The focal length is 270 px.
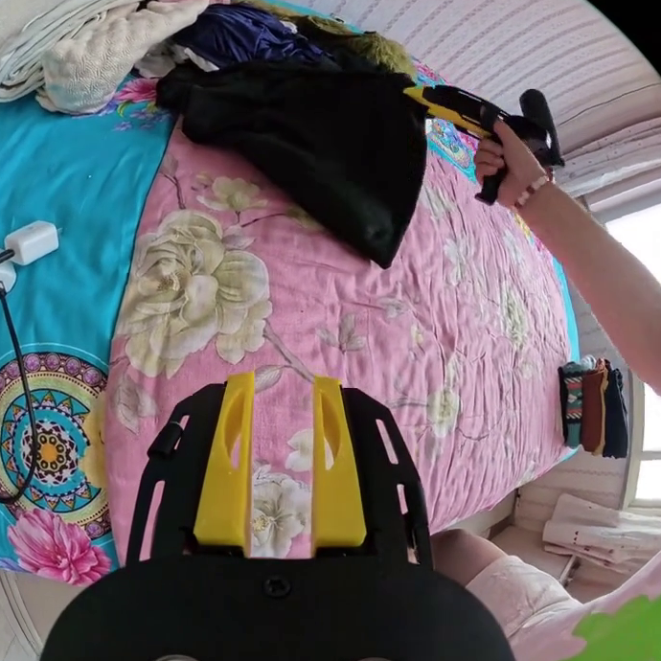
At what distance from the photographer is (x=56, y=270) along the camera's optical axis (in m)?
0.22

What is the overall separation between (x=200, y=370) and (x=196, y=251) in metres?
0.16

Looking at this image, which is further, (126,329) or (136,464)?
(126,329)

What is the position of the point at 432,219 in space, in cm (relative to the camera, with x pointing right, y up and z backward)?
(25.1, 27.1, -61.8)

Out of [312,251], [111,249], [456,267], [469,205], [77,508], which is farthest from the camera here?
[469,205]

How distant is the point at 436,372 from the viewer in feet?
1.60

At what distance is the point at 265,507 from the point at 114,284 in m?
0.33

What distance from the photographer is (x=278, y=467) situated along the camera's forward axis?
0.29 m

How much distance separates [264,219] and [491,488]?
0.80m

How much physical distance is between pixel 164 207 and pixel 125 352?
0.21m

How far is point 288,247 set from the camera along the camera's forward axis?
0.39 m

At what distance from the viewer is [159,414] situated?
0.23 metres

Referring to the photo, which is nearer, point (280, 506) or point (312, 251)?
point (280, 506)

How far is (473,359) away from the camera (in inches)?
23.19

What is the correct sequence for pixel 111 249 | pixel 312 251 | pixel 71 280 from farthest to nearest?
1. pixel 312 251
2. pixel 111 249
3. pixel 71 280

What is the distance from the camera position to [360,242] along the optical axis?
0.44m

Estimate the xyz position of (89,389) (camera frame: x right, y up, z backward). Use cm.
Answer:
(-25.9, -5.4, -21.0)

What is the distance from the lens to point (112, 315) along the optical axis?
0.24 m

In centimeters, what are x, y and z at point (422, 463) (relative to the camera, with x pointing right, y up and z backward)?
(17.3, -22.8, -43.3)

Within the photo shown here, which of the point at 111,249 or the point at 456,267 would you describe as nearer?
the point at 111,249

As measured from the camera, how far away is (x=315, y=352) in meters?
0.36

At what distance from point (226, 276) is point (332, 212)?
0.674 feet

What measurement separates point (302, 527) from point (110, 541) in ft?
0.81
